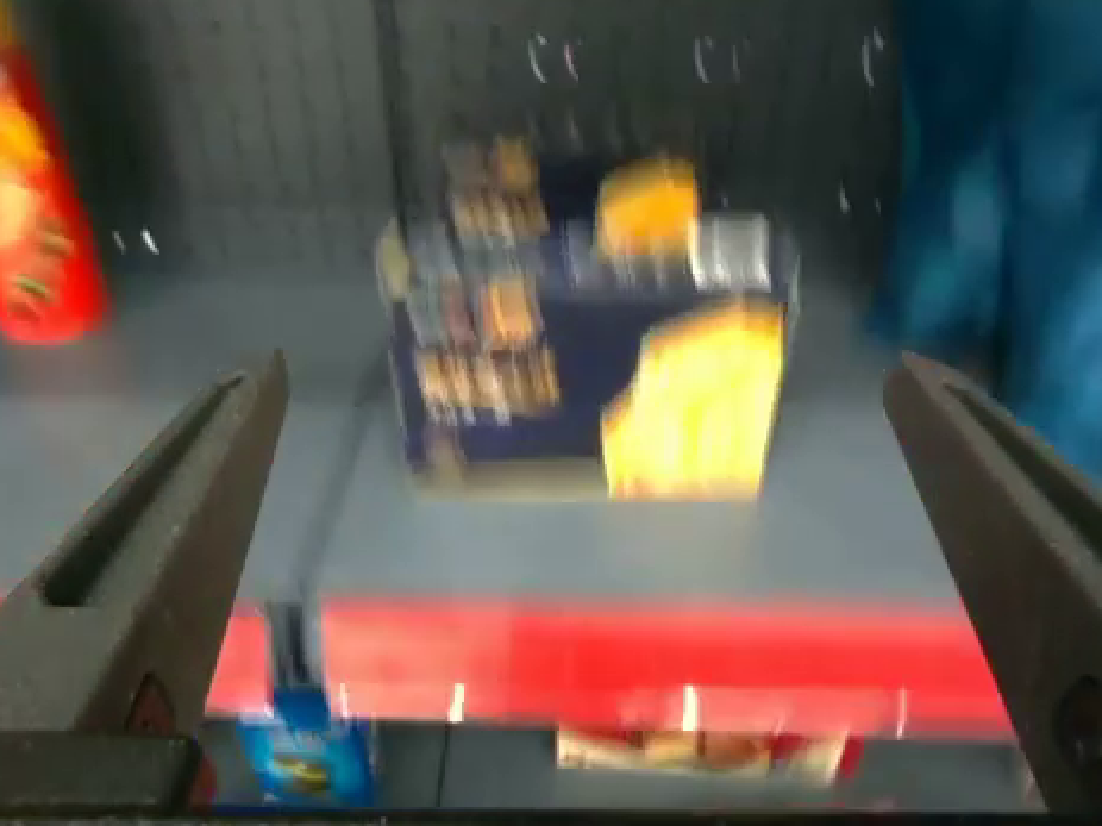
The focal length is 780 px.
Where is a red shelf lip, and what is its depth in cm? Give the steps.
Pixel: (717, 667)
Edges: (664, 728), (668, 604)
Apparent size = sqrt((668 - 664)**2 + (728 - 604)**2) = 124 px
True size ~ 4.9 cm
Depth = focal length * true size / apparent size = 780 * 4.9 / 124 = 30.8 cm
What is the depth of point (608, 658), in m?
0.31
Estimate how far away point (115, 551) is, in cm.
8.3
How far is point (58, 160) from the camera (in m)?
0.47
